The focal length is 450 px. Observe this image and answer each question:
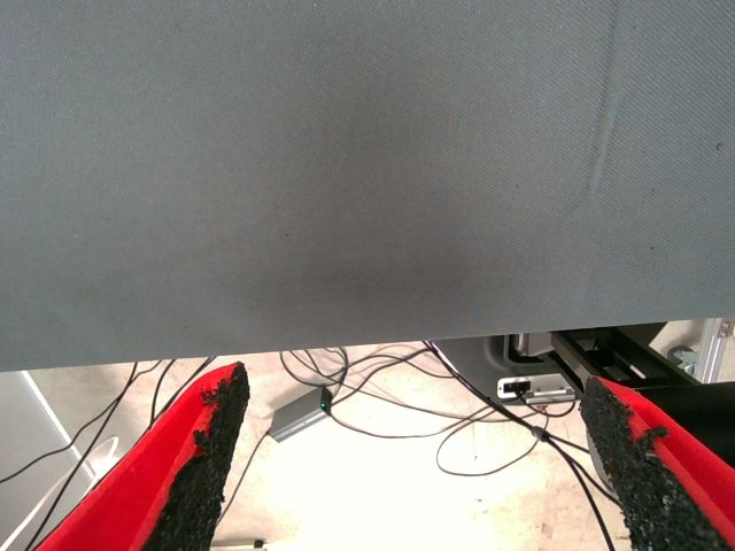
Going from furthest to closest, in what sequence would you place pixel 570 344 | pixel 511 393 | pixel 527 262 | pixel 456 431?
1. pixel 456 431
2. pixel 511 393
3. pixel 570 344
4. pixel 527 262

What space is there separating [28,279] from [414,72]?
0.194 m

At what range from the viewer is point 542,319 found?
218mm

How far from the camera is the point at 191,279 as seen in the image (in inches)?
8.03

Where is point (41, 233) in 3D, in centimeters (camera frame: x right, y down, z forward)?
(-14.5, -2.0, 19.2)

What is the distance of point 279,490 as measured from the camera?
1.645m

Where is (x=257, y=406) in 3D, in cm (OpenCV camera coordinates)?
(-37.9, 41.0, 143.8)

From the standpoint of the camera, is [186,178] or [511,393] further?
[511,393]

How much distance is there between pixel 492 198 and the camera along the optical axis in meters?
0.186

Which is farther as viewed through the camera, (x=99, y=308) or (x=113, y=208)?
(x=99, y=308)

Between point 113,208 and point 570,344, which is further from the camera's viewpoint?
point 570,344

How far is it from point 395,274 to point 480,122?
0.242 feet

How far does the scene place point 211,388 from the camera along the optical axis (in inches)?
3.19

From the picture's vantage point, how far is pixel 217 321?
21.6 cm

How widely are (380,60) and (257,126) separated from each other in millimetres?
52

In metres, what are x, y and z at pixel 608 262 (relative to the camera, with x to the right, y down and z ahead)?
(0.105, -0.008, 0.201)

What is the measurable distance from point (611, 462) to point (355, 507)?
1821 mm

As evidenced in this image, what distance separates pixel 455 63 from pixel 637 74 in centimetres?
6.7

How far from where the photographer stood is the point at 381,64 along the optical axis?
160mm

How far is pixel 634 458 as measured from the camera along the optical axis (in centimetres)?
7.6

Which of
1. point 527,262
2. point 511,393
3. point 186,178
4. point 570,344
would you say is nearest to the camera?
point 186,178

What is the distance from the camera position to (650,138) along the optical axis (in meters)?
0.173

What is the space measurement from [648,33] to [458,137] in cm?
7.3
